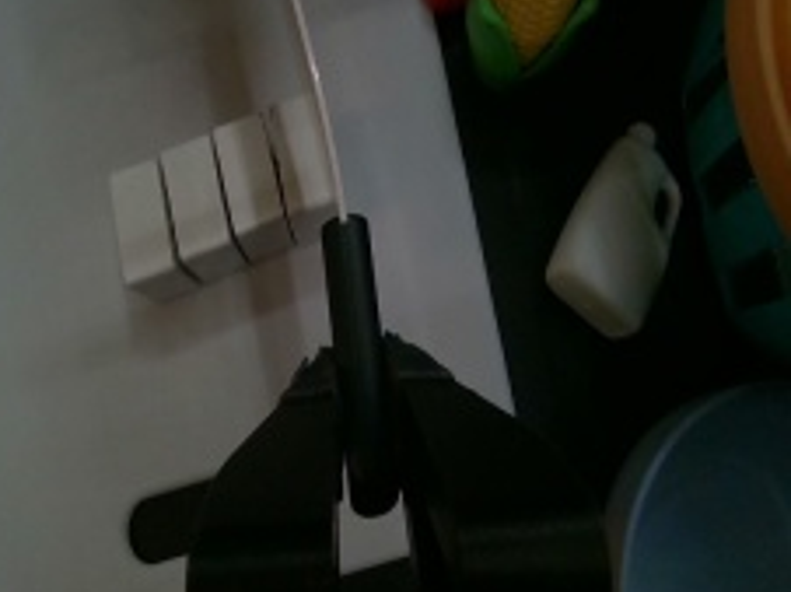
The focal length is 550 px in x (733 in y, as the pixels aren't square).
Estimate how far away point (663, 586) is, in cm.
23.3
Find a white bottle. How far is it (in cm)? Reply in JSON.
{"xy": [610, 260], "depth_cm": 22.9}
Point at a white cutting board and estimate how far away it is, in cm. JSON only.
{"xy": [64, 22], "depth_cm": 28.2}
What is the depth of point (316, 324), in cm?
25.5
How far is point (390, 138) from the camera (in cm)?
26.5
